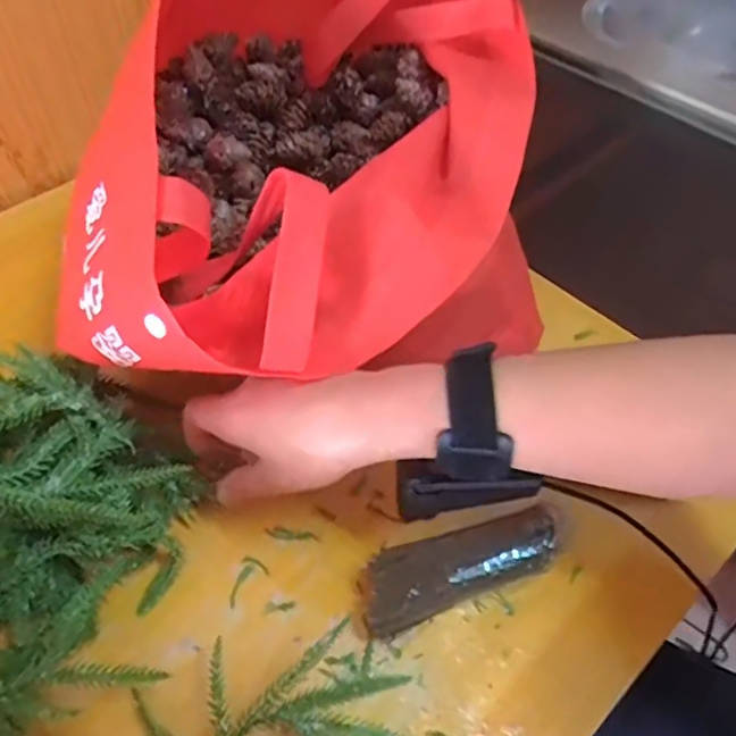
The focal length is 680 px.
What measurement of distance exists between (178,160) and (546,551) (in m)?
0.345

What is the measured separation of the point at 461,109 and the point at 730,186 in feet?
1.140

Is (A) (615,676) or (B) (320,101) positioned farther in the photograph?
(B) (320,101)

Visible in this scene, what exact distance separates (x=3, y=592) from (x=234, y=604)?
118mm

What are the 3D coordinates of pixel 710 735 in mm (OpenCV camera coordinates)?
(204, 219, 408)

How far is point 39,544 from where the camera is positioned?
0.356 meters

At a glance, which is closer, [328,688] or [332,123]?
[328,688]

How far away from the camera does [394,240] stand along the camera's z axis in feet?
1.164

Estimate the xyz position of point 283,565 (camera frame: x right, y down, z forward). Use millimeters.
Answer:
(-49, 115, 399)

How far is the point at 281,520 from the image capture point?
1.366 feet

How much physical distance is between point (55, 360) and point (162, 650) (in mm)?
168

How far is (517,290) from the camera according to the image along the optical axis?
0.454 m

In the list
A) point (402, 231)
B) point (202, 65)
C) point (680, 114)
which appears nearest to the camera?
point (402, 231)

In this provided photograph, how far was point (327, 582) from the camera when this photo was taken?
0.393 meters

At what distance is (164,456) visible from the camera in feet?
1.359

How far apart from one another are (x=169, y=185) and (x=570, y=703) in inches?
12.91

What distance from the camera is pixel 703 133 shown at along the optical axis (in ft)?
2.021

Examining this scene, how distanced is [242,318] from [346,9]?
0.294m

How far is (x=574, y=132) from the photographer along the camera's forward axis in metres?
0.716

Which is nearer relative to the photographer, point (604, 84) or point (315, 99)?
point (315, 99)

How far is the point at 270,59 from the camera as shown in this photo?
1.754 ft

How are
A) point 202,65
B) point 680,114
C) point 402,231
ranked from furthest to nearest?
point 680,114
point 202,65
point 402,231

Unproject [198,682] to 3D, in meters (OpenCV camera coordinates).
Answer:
(-0.088, 0.163, 0.356)
